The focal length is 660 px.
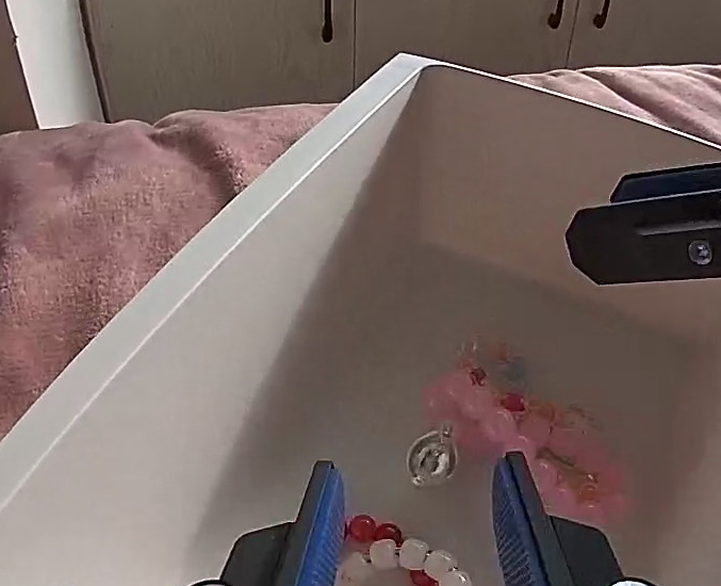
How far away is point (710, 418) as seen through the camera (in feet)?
0.710

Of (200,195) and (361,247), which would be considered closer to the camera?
(361,247)

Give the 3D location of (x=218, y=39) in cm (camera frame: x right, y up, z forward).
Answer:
(-19.1, 33.5, 81.1)

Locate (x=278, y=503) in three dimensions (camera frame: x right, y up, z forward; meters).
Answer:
(-0.031, -0.078, 0.234)

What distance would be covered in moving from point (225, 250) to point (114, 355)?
4.5 cm

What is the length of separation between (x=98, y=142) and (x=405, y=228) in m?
0.216

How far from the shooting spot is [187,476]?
203 mm

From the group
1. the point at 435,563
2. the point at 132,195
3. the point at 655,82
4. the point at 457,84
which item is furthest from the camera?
the point at 655,82

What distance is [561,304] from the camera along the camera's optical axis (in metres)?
0.297

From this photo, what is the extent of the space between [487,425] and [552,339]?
57 millimetres

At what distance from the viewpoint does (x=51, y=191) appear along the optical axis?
0.346 metres

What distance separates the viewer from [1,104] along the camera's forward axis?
0.450 metres

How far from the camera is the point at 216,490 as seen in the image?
22.1cm

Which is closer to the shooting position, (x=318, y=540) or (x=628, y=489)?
(x=318, y=540)

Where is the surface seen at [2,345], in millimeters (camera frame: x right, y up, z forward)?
(-167, -23, 271)

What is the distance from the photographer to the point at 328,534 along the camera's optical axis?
10.2cm

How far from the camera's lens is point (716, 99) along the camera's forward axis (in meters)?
0.425

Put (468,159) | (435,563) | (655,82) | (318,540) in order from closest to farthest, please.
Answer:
(318,540) < (435,563) < (468,159) < (655,82)

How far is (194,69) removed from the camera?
2.736ft

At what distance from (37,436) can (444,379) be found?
0.169 meters

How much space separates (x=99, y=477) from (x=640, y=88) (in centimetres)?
44.3

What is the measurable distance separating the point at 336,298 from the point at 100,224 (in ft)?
0.491
